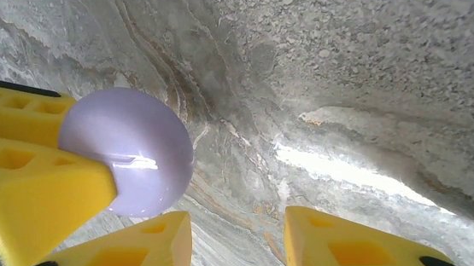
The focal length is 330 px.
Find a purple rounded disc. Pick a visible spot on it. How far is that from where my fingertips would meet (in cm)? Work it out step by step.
Where the fingertips would meet: at (237, 223), depth: about 9.4 cm
Purple rounded disc: at (121, 127), depth: about 10.9 cm
Forward = object depth - fingertip depth = 10.9 - 9.4 = 1.5 cm
Right of the fingertips: about -3.8 cm
Down from the fingertips: about -2.6 cm
Distance = sqrt(forward^2 + right^2 + down^2) = sqrt(1.5^2 + (-3.8)^2 + (-2.6)^2) = 4.8 cm
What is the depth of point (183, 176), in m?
0.119
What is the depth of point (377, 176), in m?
0.103
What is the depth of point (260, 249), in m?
0.149
